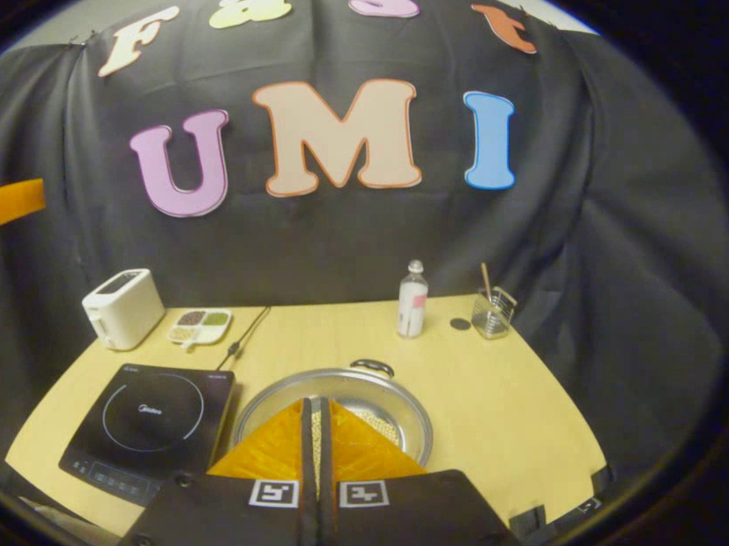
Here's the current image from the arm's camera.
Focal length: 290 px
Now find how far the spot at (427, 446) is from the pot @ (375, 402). 5.4 inches
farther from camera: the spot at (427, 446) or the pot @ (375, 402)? the pot @ (375, 402)
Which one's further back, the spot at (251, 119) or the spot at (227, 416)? the spot at (251, 119)
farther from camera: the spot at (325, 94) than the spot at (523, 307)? nope
